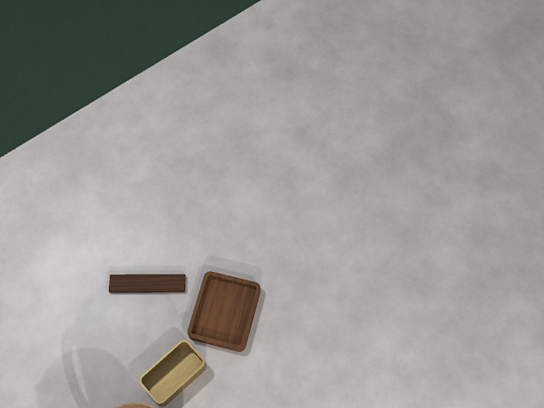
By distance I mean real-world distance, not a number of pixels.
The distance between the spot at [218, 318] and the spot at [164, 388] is 10.4 centimeters.
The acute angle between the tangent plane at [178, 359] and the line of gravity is 90 deg.
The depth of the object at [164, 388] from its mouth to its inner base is 2.1 centimeters.
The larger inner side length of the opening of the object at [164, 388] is 6.8 centimeters.
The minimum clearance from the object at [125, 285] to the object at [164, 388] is 6.6 centimeters.
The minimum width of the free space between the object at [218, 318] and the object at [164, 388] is 0.7 centimeters.
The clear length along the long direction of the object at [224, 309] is 7.6 centimeters.
